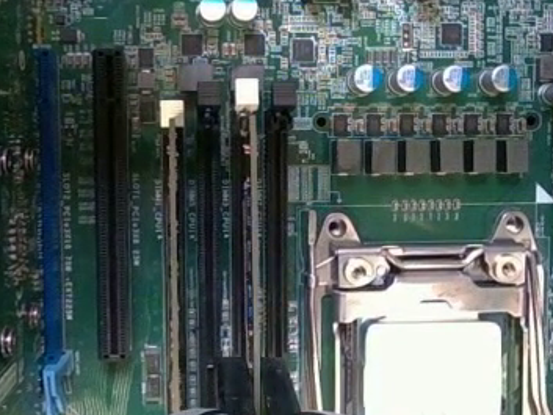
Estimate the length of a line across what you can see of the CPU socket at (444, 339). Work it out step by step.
Actual span ≈ 7.4 cm
Endpoints: (310, 342), (545, 337)
Span in the image = √((545 - 310)² + (342 - 337)²) = 235 px
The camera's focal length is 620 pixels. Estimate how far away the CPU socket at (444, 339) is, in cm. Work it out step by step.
Depth = focal length · actual span / span in the image = 620 · 7.4 / 235 = 19.5 cm
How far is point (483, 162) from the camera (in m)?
0.185
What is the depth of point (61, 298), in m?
0.185
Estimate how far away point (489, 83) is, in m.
0.183
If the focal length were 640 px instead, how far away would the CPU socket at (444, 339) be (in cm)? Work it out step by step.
Depth = focal length · actual span / span in the image = 640 · 7.4 / 235 = 20.2 cm
